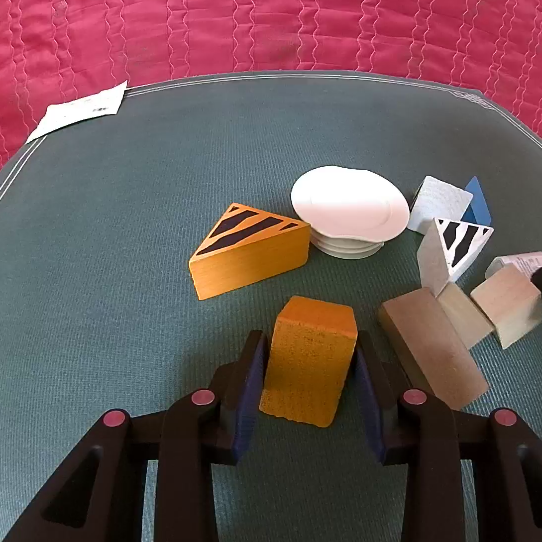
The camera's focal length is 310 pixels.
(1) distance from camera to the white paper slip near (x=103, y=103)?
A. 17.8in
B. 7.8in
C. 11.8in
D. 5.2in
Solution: C
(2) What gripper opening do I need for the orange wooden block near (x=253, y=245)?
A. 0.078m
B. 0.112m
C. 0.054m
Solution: C
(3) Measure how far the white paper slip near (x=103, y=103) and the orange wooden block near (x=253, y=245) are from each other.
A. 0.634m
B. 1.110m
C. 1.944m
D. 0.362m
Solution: D
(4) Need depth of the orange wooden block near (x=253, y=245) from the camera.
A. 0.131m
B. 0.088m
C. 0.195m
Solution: A
